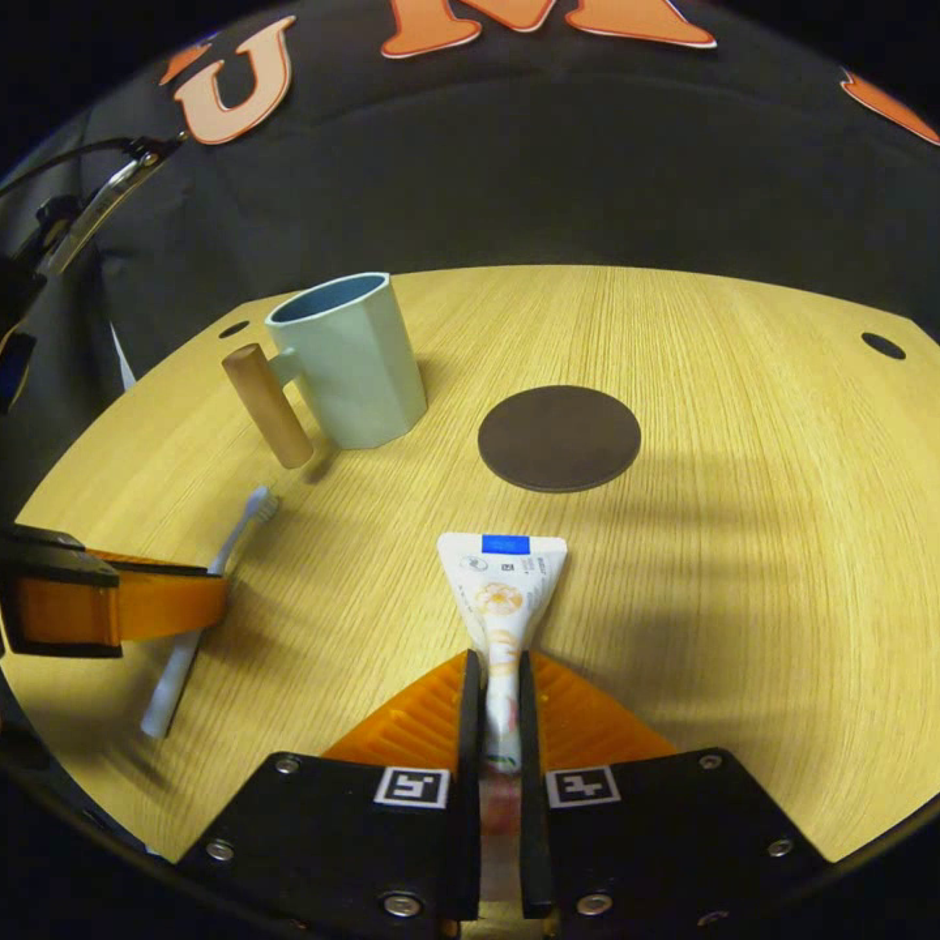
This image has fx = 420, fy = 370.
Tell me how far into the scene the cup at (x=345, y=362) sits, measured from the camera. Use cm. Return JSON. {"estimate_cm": 19.7}
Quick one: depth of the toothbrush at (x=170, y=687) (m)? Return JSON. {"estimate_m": 0.135}
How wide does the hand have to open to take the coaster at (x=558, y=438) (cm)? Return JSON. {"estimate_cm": 8.9}
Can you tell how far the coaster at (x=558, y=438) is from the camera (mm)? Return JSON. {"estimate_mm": 223}
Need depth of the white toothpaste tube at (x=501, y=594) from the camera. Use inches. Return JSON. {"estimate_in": 5.7}
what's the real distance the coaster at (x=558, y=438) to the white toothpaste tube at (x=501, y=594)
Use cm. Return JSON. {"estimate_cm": 11.1}
